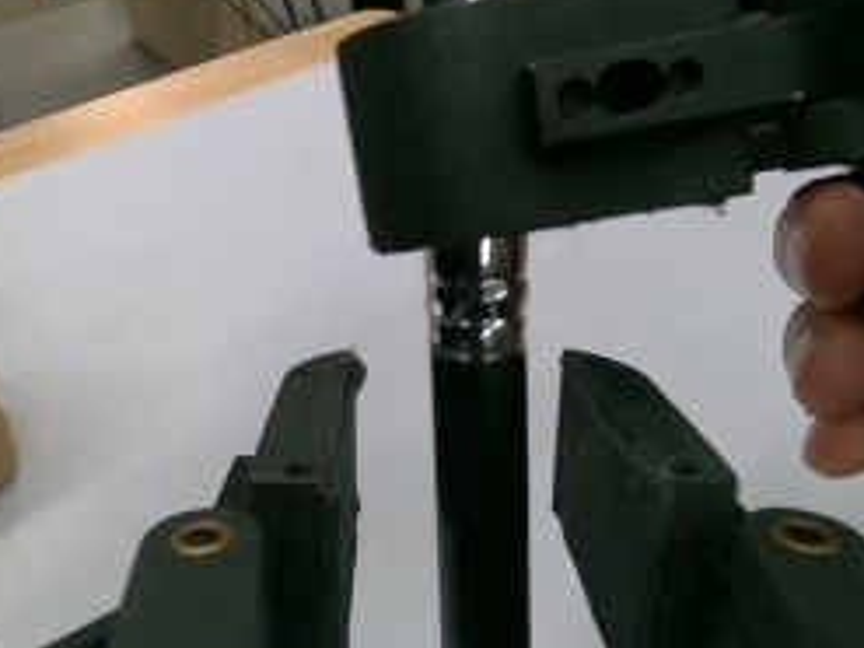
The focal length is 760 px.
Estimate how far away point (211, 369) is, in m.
0.30
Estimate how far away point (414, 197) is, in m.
0.08
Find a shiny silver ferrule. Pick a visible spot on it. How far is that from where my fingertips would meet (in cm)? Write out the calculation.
Where the fingertips would meet: pixel (448, 421), depth ≈ 11.4 cm
Shiny silver ferrule: pixel (477, 288), depth ≈ 9.4 cm
Forward = object depth - fingertip depth = 9.4 - 11.4 = -2.0 cm
Right of the fingertips ≈ 0.2 cm
Down from the fingertips ≈ -1.8 cm
Total distance = sqrt(forward^2 + right^2 + down^2) = sqrt((-2.0)^2 + 0.2^2 + (-1.8)^2) = 2.7 cm
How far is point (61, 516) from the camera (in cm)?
25.5
